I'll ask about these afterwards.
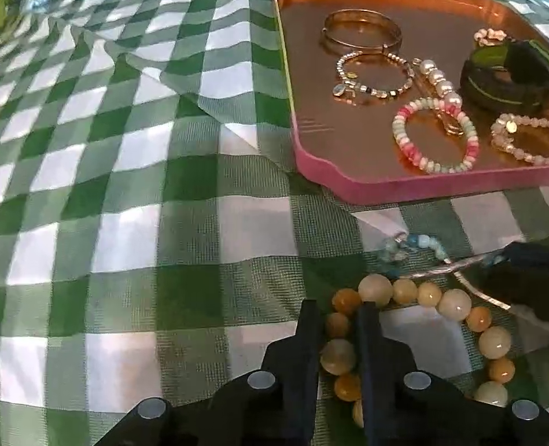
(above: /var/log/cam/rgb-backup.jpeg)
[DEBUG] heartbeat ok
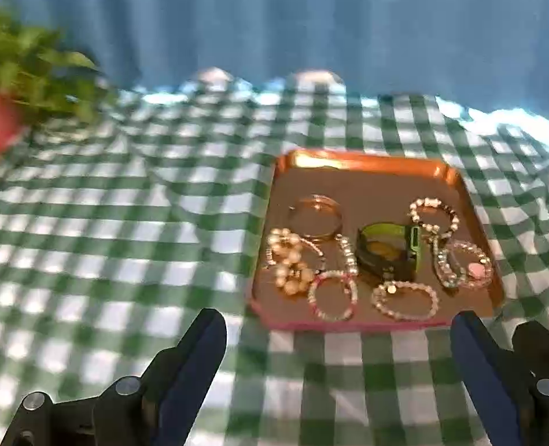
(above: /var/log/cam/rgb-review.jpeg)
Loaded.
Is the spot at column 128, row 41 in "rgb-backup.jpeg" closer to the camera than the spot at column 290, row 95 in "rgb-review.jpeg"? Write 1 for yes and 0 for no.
1
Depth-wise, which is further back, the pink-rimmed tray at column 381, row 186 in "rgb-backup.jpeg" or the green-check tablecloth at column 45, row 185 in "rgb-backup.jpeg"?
The green-check tablecloth
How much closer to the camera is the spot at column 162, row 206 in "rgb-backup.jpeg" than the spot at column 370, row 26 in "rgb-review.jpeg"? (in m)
0.330 metres
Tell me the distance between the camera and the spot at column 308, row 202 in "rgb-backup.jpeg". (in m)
Approximately 0.156 metres
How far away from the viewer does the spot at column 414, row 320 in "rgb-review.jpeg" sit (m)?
Approximately 0.299 metres
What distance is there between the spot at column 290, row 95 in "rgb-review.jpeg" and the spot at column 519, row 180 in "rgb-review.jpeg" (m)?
Approximately 0.420 metres
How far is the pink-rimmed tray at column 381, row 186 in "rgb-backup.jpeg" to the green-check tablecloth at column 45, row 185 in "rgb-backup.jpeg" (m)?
Approximately 0.180 metres
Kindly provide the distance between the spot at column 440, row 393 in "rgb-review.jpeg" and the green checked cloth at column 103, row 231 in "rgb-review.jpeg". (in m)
Approximately 0.408 metres
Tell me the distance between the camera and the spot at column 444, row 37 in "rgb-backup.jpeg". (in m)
Approximately 0.245 metres
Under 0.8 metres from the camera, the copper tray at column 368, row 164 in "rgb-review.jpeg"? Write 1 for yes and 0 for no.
1
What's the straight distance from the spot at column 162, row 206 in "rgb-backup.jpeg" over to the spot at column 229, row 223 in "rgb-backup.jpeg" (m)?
Approximately 0.033 metres
